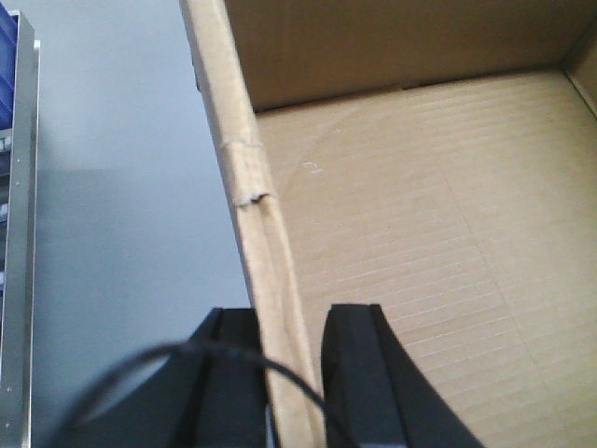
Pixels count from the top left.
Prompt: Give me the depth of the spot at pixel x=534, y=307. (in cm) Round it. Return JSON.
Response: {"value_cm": 30}

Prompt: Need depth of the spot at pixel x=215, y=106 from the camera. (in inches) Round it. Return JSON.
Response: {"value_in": 4}

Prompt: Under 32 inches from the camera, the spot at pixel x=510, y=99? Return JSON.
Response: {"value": true}

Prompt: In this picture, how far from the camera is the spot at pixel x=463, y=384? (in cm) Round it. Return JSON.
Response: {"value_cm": 27}

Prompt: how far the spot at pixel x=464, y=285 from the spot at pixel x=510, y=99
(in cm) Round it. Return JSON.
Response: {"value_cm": 16}

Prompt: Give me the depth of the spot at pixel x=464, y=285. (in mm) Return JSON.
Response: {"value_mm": 301}

